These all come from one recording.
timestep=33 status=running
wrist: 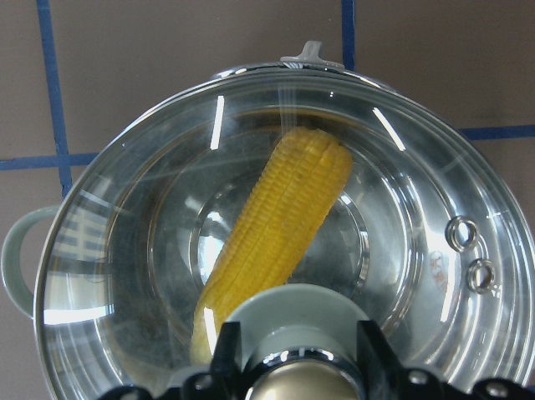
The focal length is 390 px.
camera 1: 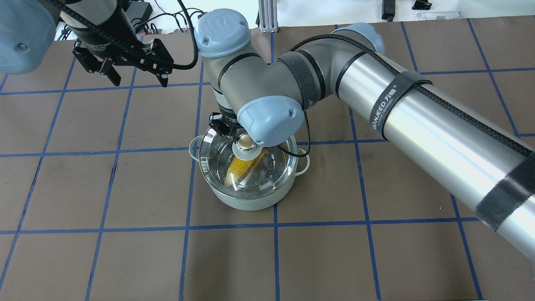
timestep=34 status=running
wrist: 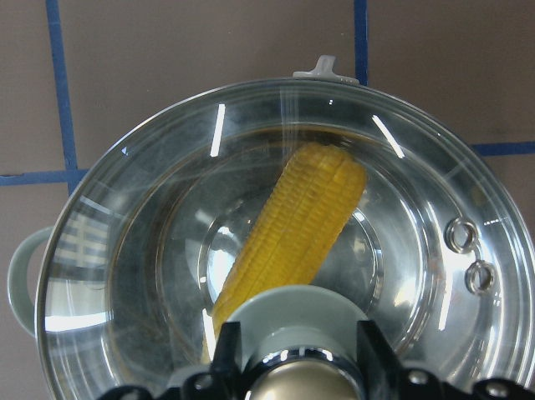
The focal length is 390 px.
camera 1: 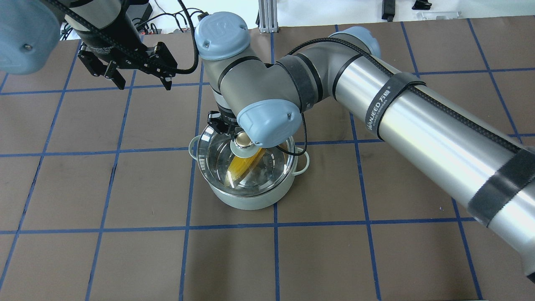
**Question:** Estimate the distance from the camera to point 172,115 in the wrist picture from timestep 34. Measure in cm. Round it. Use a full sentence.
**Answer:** The camera depth at point 172,115 in the wrist picture from timestep 34 is 18 cm.

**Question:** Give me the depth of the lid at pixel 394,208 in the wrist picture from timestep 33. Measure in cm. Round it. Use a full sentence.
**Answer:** As far as I can tell, the lid at pixel 394,208 in the wrist picture from timestep 33 is 27 cm from the camera.

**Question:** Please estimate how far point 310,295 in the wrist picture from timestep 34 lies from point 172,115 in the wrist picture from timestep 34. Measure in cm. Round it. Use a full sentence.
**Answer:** The distance of point 310,295 in the wrist picture from timestep 34 from point 172,115 in the wrist picture from timestep 34 is about 10 cm.

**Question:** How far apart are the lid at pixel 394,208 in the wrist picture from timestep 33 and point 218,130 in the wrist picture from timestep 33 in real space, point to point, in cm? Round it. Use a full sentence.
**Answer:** A straight line from the lid at pixel 394,208 in the wrist picture from timestep 33 to point 218,130 in the wrist picture from timestep 33 would be 13 cm long.

